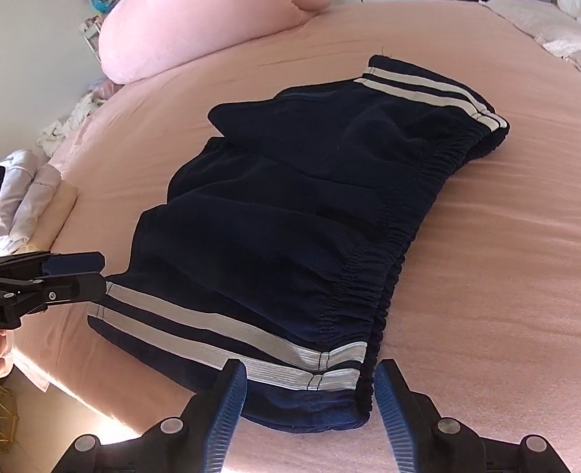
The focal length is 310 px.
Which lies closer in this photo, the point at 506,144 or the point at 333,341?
the point at 333,341

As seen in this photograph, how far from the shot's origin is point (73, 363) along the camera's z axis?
0.619 feet

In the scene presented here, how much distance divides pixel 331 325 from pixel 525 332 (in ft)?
0.33

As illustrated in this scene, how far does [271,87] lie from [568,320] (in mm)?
419

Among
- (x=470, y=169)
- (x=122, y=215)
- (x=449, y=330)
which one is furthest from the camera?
(x=122, y=215)

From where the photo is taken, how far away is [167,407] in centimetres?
14.8

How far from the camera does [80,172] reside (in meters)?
0.48

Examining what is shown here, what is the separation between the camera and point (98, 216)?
0.32 meters

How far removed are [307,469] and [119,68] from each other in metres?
1.16

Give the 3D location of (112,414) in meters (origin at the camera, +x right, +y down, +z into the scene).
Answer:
(-0.120, 0.109, 0.153)

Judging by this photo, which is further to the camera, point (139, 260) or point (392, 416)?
point (139, 260)

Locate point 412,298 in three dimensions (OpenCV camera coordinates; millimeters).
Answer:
(61, 30, 146)

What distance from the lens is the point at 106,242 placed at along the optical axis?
0.28 metres

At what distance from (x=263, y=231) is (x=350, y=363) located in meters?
0.09

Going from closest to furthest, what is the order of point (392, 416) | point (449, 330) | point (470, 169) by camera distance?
1. point (392, 416)
2. point (449, 330)
3. point (470, 169)

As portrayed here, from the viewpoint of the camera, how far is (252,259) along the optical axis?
7.07 inches

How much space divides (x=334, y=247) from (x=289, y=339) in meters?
0.05

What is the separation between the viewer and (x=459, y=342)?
4.82 inches

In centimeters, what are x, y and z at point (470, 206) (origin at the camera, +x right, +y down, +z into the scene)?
(11.2, -2.3, 17.2)

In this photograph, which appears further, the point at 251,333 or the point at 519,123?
the point at 519,123

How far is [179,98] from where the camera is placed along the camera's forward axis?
1.737 feet

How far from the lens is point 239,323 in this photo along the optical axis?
162mm

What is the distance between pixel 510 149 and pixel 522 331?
0.519 feet
